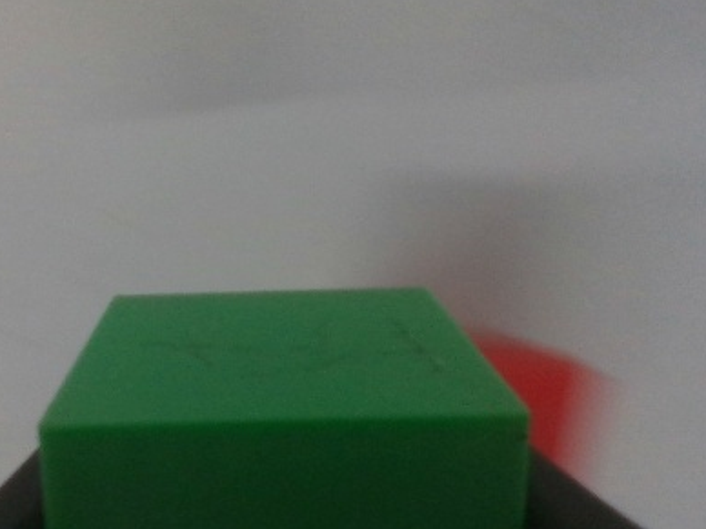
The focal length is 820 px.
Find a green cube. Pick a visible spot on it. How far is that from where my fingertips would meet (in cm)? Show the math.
Where the fingertips would meet: at (285, 478), depth ≈ 11.9 cm
Green cube: at (284, 428), depth ≈ 8.9 cm
Forward = object depth - fingertip depth = 8.9 - 11.9 = -3.0 cm
Right of the fingertips ≈ -0.1 cm
Down from the fingertips ≈ -1.3 cm
Total distance = √(forward² + right² + down²) = √((-3.0)² + (-0.1)² + (-1.3)²) = 3.3 cm
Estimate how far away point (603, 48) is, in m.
0.234
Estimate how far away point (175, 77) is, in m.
0.220
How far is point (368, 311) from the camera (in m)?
0.143
